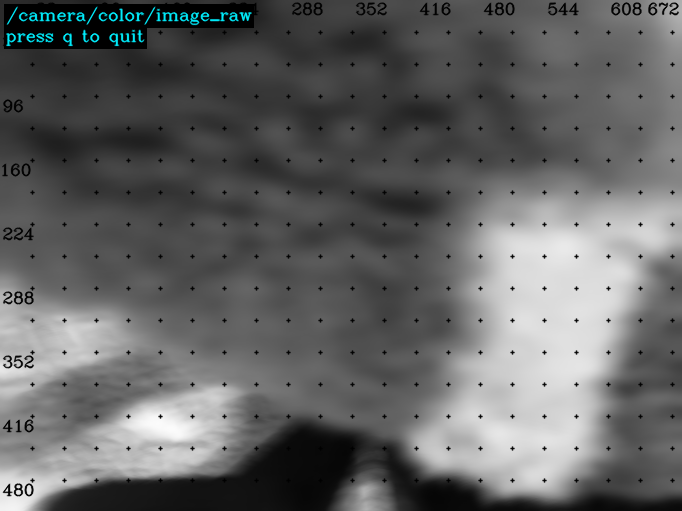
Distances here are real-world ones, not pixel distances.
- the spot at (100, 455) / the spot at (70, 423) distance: 0.4 inches
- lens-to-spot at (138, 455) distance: 4.6 inches
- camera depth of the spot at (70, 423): 4.4 inches
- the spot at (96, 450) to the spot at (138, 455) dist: 0.3 inches
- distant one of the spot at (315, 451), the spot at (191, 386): The spot at (191, 386)
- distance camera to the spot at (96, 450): 4.5 inches
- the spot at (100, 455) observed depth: 4.5 inches
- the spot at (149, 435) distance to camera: 4.6 inches
